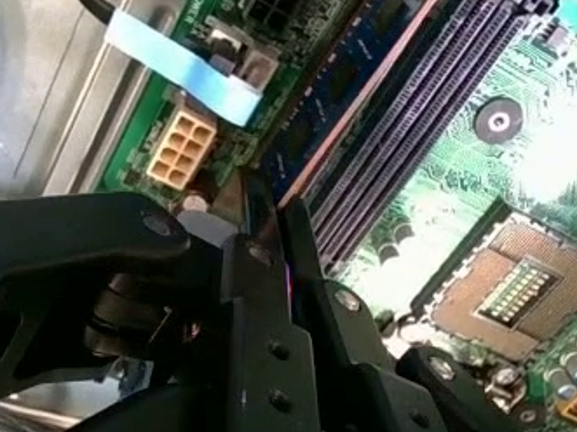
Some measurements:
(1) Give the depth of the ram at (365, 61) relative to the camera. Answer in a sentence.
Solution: It's roughly 6.0 inches from the lens.
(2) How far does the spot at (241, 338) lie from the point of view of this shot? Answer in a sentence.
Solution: It's 3.6 inches away.
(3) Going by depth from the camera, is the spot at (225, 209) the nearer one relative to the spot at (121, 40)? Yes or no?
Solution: no
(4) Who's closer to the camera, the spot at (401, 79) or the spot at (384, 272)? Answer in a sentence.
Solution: The spot at (401, 79) is the nearer one.
